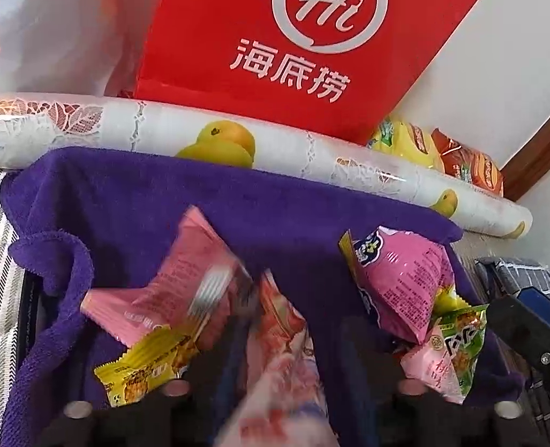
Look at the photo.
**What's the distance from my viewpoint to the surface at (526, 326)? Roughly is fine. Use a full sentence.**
As far as I can tell, the surface at (526, 326) is 0.11 m from the camera.

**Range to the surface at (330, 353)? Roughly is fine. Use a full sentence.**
From the viewpoint of this photo, the surface at (330, 353) is 0.20 m away.

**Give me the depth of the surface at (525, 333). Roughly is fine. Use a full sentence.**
In camera coordinates, the surface at (525, 333) has a depth of 0.11 m.

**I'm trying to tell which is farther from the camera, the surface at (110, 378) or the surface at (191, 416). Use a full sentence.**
Between the surface at (191, 416) and the surface at (110, 378), the one that lies farther from the camera is the surface at (110, 378).

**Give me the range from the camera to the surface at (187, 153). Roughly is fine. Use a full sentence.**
From the viewpoint of this photo, the surface at (187, 153) is 0.20 m away.

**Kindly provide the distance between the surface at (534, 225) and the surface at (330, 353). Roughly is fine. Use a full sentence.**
Going straight from the surface at (534, 225) to the surface at (330, 353) covers 0.62 m.

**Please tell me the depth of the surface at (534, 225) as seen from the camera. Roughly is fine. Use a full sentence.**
The surface at (534, 225) sits 0.54 m from the camera.

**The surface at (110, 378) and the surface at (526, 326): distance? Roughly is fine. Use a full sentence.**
The surface at (526, 326) lies at a distance from the surface at (110, 378) of about 0.19 m.

